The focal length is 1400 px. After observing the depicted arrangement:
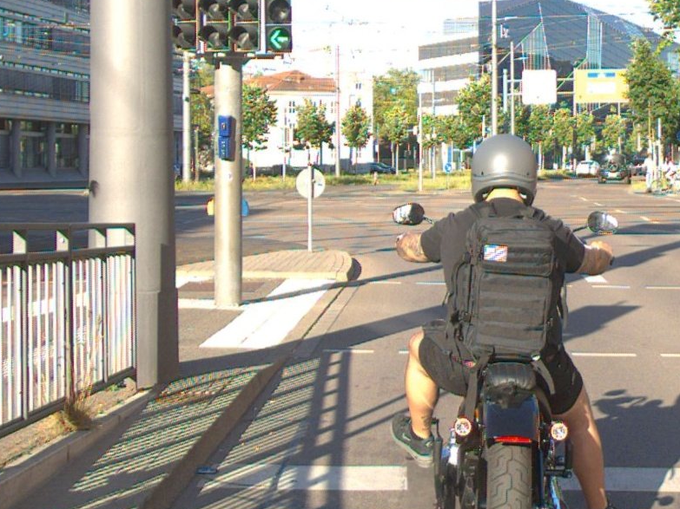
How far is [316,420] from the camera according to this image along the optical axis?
27.2ft

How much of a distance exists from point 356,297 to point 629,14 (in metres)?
29.3

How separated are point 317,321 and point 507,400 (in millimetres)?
8309

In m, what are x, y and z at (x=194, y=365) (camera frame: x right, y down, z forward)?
(-0.98, 0.72, 9.83)

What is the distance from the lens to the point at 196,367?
9681 mm

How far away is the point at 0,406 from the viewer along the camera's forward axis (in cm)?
587

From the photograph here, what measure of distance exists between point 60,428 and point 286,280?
1003cm

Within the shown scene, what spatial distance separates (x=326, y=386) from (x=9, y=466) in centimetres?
376

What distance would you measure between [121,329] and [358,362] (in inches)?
105

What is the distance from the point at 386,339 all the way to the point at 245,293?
111 inches

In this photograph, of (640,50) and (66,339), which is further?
(640,50)

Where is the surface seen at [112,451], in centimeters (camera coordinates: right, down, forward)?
(-107, 88, 688)

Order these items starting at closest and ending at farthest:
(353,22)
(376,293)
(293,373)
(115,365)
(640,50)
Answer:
(115,365) → (293,373) → (376,293) → (353,22) → (640,50)

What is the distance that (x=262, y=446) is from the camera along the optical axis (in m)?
7.62

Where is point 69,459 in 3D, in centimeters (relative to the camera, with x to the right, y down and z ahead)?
(-115, 84, 627)

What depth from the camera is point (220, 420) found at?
768 cm

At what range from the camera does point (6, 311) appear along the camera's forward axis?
5.95 meters

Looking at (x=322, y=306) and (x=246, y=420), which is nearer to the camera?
(x=246, y=420)

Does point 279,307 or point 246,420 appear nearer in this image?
point 246,420

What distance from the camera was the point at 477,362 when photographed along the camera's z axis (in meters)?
5.15

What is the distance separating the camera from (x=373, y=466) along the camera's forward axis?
14.5m

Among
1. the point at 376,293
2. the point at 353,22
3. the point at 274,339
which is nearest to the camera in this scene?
the point at 274,339

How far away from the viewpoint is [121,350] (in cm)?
826
